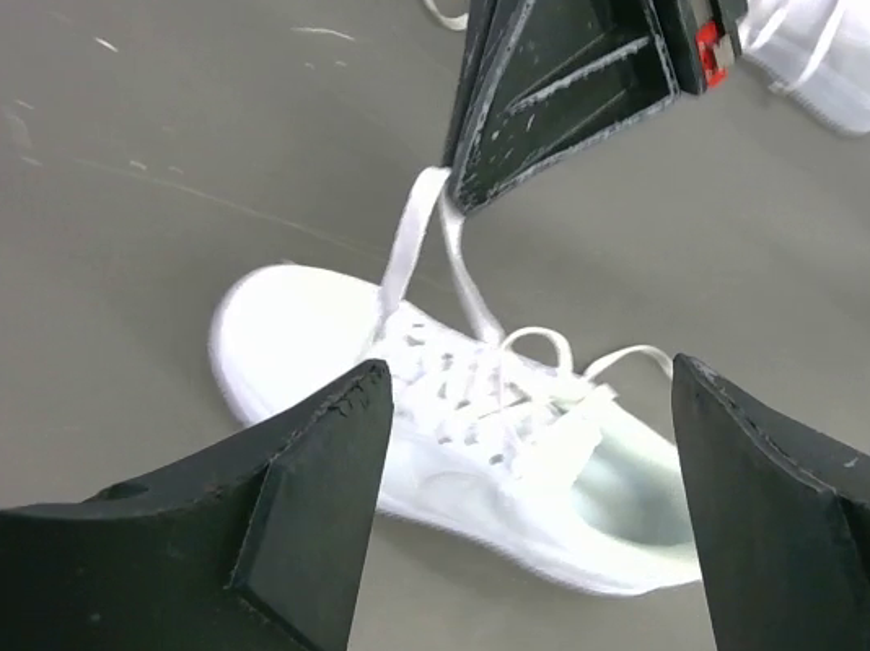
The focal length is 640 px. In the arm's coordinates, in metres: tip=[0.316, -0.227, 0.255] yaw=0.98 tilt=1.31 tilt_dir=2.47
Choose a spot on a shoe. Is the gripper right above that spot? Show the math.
Shoe: pixel (518, 456)
Spot straight below the gripper: (430, 475)
Gap right in the picture ≈ 0.034 m
Gap up in the picture ≈ 0.005 m
Picture right, in the arm's axes = (cos(yaw), sin(yaw)) = (cos(0.98), sin(0.98)) = (0.557, 0.830)
Picture up, in the arm's axes = (-sin(yaw), cos(yaw)) = (-0.830, 0.557)
Move = gap right · picture right + gap up · picture up = 0.034 · (0.557, 0.830) + 0.005 · (-0.830, 0.557) = (0.015, 0.031) m
Target = tip + move = (0.316, -0.227) + (0.015, 0.031) = (0.331, -0.196) m
Distance to move = √(0.015² + 0.031²) = 0.034 m
Lined up (within 0.02 m)? 0.034 ≥ 0.02, so no
